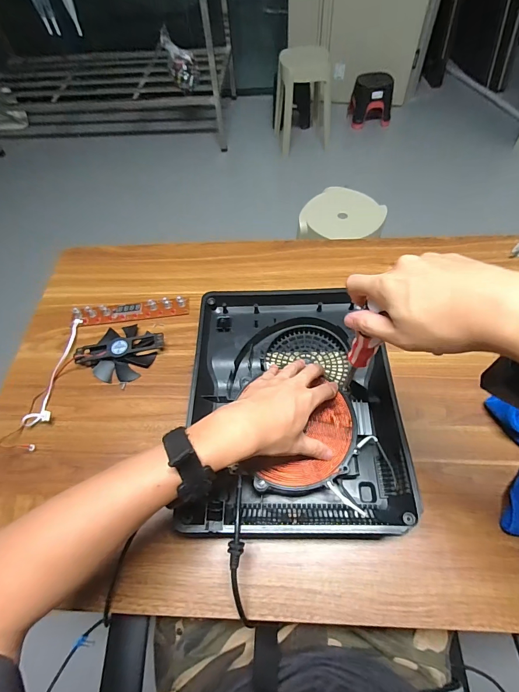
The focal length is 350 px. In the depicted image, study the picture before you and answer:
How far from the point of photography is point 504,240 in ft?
2.227

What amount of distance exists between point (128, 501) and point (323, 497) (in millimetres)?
247

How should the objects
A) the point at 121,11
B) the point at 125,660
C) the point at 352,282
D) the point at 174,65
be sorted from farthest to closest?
the point at 174,65, the point at 121,11, the point at 125,660, the point at 352,282

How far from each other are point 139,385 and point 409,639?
1.735 ft

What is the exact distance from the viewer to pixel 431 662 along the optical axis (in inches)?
19.30

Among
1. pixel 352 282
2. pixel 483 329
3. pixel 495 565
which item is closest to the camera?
pixel 483 329

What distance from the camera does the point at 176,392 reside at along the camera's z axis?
55.0cm

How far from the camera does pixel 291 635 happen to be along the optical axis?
0.499m

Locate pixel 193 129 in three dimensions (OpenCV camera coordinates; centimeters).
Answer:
(-42.5, -139.2, 225.8)

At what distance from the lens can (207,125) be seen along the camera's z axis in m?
2.231

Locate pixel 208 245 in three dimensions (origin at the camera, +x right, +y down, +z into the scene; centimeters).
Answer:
(-10.0, -19.6, 68.8)

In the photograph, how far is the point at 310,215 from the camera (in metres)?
1.173

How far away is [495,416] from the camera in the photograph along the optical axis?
47.9 cm

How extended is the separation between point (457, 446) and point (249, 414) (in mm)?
304

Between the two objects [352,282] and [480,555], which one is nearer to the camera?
[352,282]

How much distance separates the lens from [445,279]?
0.254 m

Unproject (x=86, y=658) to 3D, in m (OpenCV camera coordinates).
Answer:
(-0.267, 0.483, 0.543)

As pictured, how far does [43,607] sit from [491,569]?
44.6 centimetres

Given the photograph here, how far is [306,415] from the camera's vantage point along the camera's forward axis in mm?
383

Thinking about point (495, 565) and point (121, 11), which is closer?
point (495, 565)

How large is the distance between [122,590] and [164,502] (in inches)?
8.06

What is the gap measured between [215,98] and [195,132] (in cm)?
31.2

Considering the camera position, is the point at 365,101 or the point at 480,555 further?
the point at 365,101
